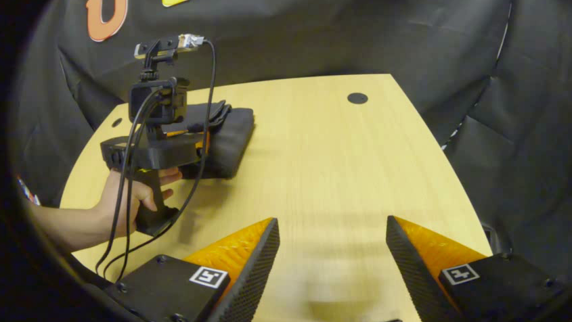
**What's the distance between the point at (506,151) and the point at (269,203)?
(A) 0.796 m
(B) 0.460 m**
A

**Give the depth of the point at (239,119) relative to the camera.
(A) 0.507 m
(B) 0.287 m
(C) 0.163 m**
A

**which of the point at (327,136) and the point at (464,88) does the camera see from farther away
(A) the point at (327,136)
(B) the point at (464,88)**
B

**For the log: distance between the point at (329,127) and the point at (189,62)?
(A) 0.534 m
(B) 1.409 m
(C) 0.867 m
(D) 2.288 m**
A

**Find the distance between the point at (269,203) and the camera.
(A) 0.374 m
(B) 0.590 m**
A

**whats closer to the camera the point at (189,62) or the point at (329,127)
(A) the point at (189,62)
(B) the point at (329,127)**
B

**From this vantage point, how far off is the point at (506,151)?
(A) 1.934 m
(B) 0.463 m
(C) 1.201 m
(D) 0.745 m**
B

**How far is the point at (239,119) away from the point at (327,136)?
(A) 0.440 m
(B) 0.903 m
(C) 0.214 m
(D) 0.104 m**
C

